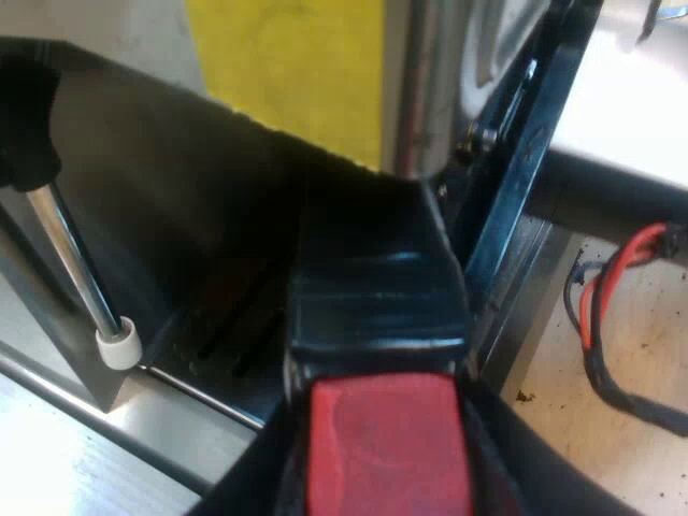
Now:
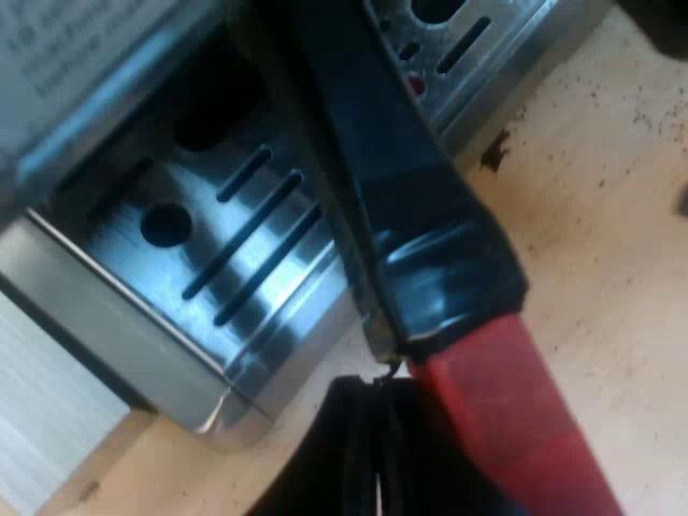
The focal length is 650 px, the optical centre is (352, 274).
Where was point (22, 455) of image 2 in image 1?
out of view
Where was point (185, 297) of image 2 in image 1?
hidden
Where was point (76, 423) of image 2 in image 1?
out of view
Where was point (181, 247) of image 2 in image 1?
hidden
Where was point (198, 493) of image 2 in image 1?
out of view
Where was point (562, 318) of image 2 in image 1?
out of view
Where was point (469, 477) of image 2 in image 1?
on the gripper
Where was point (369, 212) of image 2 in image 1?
moved
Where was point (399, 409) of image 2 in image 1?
on the gripper
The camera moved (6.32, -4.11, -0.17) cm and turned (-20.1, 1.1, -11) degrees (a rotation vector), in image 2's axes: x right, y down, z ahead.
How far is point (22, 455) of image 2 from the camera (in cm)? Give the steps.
In image 1: out of view, so can't triangulate
Depth by eye ≈ 23.0 cm
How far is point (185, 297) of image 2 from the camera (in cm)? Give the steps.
In image 1: hidden, so can't triangulate
Depth by eye ≈ 24.1 cm
